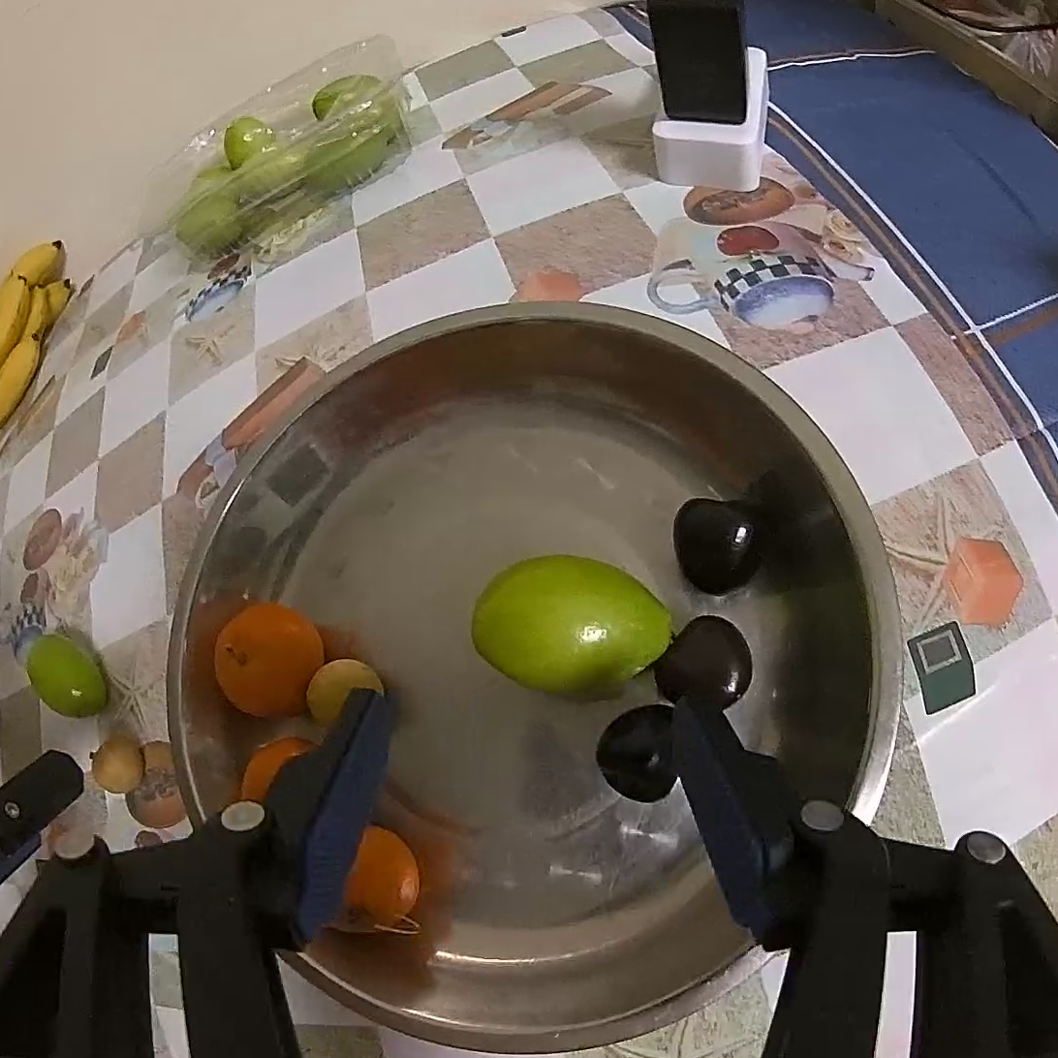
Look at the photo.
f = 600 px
Q1. Locate a steel bowl with one point. Don't guess: give 'skip' if it isn't shown.
A1. column 838, row 503

Q2. Find a green mango and give the pixel. Don't guess: give 'skip' if it isn't shown.
A2. column 571, row 626

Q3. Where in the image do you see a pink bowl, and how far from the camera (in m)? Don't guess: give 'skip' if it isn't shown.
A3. skip

Q4. Say the depth of the white block @ column 708, row 156. (in m)
Don't guess: give 'skip' if it isn't shown.
A4. 0.215 metres

